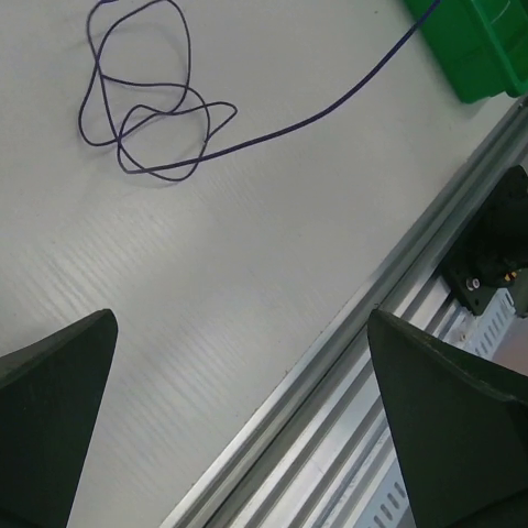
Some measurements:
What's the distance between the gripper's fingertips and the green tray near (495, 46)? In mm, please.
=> 428 millimetres
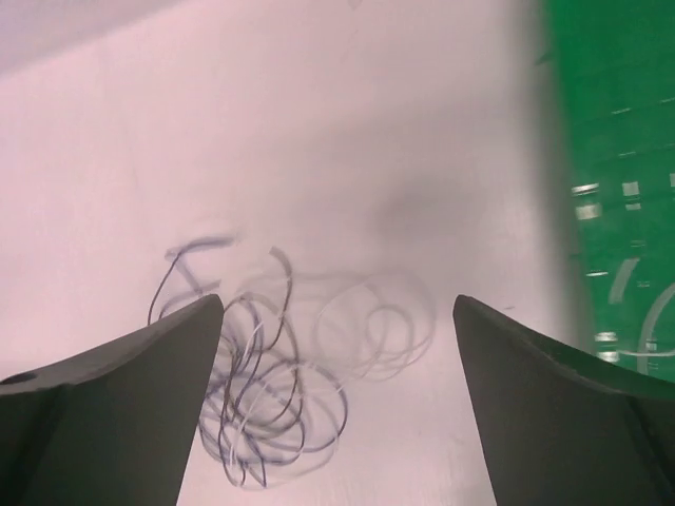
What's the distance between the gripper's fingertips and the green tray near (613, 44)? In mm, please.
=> 246 millimetres
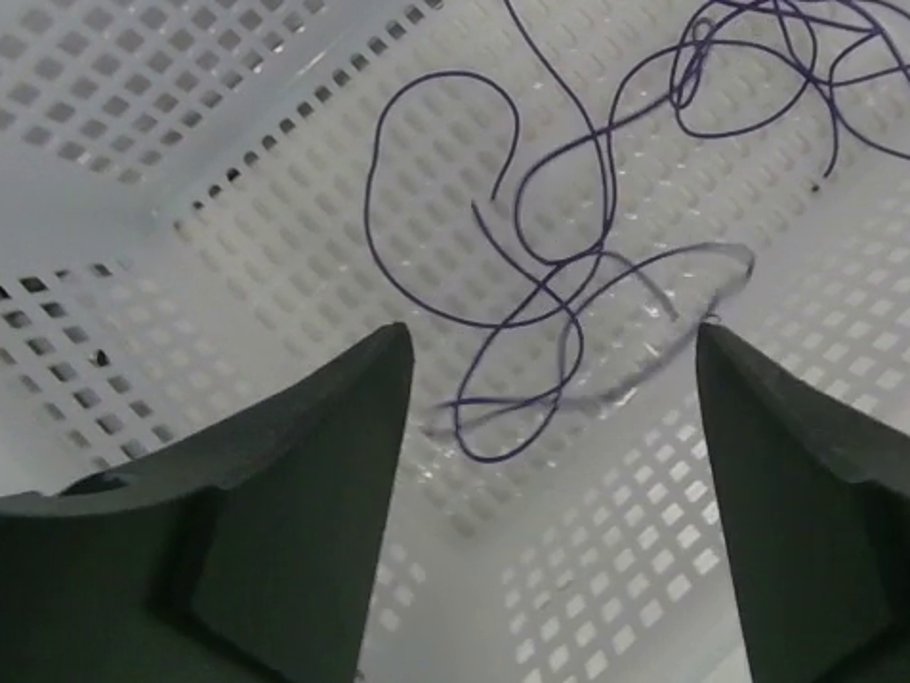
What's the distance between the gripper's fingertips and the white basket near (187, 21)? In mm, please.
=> 179 millimetres
